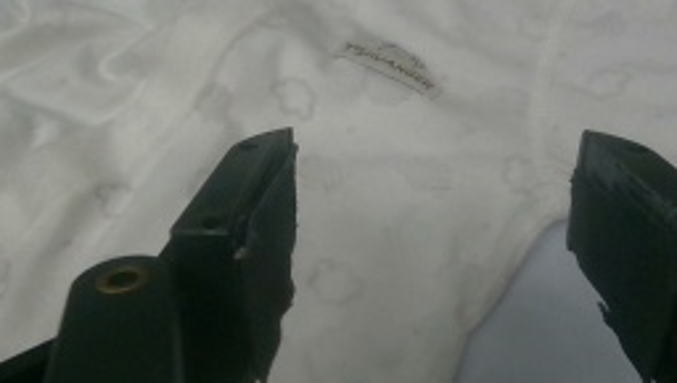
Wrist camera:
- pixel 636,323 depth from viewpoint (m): 0.078
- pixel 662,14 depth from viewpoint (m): 0.214
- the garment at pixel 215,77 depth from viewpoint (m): 0.200
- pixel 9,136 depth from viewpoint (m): 0.210
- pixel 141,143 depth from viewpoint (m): 0.200
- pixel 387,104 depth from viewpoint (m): 0.198
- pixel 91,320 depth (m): 0.064
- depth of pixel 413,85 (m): 0.203
